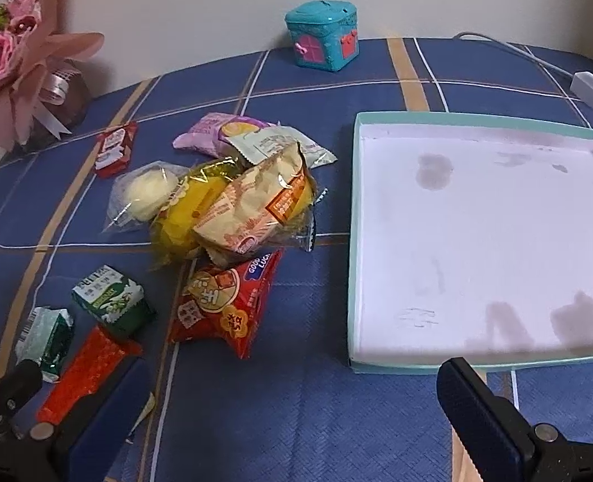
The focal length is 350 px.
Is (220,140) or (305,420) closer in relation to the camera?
(305,420)

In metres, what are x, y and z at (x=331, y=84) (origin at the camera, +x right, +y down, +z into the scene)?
(0.045, -0.199, 0.409)

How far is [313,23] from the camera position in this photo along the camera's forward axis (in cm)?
37.7

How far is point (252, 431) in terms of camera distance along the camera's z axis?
19.9 centimetres

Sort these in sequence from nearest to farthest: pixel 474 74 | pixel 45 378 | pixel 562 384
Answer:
pixel 562 384 < pixel 45 378 < pixel 474 74

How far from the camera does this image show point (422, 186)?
28.5cm

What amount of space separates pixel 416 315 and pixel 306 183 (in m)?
0.118

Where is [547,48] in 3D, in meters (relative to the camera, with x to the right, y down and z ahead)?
(0.445, -0.349, 0.424)

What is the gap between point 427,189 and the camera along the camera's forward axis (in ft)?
0.925

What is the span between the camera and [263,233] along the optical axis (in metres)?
0.235

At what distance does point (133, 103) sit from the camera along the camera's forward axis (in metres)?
0.512

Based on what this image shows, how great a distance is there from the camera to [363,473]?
171mm

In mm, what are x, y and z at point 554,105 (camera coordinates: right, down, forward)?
(331, -178, 329)

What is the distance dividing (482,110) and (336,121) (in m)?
0.172

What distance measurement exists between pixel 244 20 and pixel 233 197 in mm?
409

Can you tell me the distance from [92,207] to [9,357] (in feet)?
0.672

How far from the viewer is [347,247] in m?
0.267

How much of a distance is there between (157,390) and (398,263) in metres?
0.203

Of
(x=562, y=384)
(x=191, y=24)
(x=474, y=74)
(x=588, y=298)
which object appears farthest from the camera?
(x=191, y=24)

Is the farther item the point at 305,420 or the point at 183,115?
the point at 183,115

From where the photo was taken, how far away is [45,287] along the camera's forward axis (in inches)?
12.16

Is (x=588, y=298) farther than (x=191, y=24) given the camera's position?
No

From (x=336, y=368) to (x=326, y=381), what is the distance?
11mm
